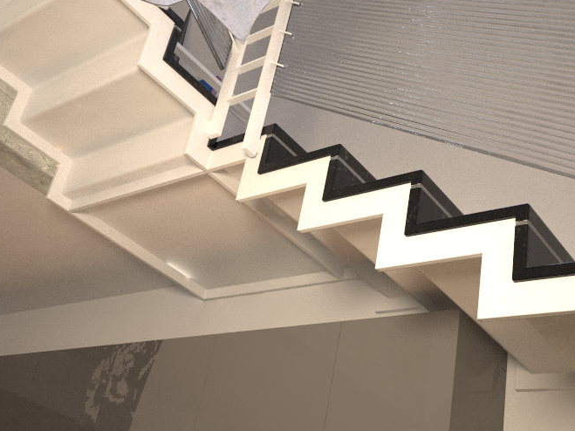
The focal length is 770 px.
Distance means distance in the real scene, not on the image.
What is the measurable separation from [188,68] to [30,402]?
92.0 inches

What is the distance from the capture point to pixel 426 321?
250 centimetres

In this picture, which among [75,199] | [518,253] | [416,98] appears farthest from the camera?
[75,199]

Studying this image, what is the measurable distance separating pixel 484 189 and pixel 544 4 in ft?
3.74

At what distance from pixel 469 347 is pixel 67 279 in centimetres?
251

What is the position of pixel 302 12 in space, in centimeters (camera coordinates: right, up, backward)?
(5, 72, -276)

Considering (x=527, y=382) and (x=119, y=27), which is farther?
(x=119, y=27)

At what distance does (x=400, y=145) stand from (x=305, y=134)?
63 cm

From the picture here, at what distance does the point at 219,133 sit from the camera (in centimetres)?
271

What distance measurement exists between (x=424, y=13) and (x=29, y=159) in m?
1.72

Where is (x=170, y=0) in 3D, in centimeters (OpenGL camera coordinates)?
(-12, 23, -82)

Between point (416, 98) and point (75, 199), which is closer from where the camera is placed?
point (416, 98)

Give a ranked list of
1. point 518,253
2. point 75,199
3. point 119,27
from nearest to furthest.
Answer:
point 518,253, point 119,27, point 75,199

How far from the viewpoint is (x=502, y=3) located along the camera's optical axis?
216cm

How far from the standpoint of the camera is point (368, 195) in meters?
2.17

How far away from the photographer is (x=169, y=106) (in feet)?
9.26

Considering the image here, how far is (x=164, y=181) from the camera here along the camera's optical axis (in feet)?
9.39

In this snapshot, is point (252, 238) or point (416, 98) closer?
point (416, 98)

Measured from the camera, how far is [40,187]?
3.32 meters

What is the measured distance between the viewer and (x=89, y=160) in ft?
10.5

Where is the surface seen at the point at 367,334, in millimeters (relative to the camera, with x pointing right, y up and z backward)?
(269, -401, -2614)

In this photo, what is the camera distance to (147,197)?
3.09 m

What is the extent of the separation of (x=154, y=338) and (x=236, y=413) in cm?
121
